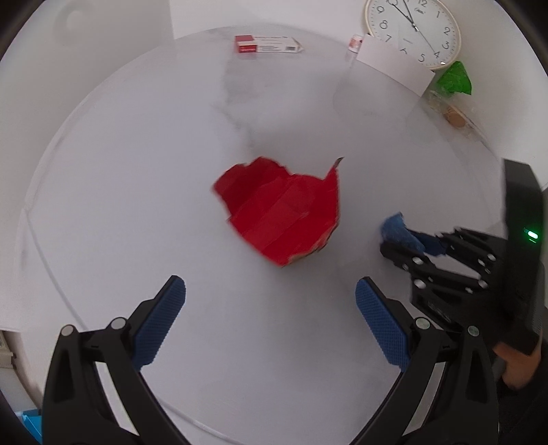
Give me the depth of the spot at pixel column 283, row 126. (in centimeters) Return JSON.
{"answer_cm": 24.4}
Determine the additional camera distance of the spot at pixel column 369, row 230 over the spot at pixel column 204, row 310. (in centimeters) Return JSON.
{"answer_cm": 4.3}
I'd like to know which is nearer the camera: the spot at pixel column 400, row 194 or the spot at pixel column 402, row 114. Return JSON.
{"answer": "spot at pixel column 400, row 194"}
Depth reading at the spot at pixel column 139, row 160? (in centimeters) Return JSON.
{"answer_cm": 20.7}
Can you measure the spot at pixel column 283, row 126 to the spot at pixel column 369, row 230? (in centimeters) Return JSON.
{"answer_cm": 16.1}
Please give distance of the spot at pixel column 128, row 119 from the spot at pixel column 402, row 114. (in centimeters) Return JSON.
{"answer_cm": 47.1}
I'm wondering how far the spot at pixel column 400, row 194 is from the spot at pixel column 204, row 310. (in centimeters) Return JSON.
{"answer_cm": 25.5}
